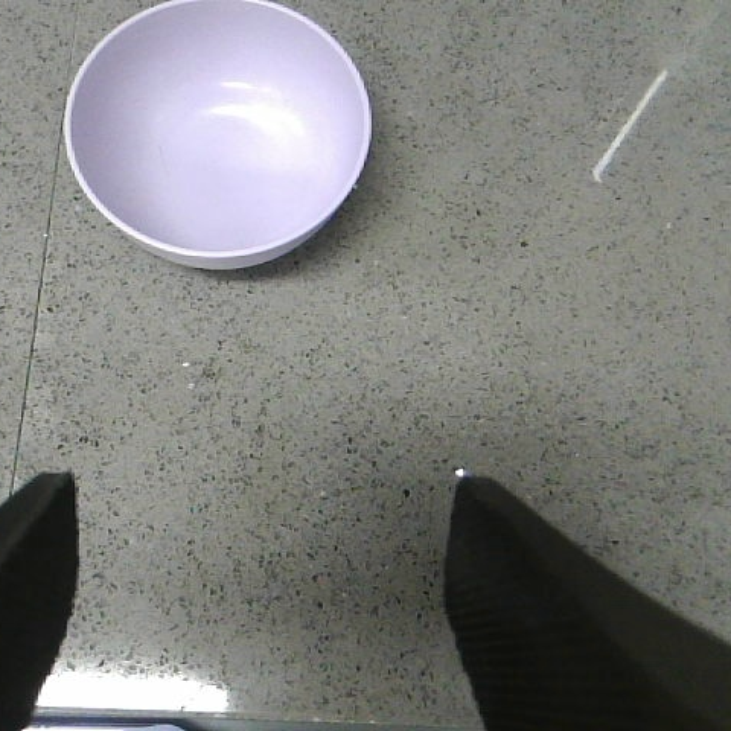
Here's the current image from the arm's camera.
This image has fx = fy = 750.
[request] Is the bowl at <217, 131> positioned less than 41 cm from the arm's fingertips? Return a boolean.
[reply] true
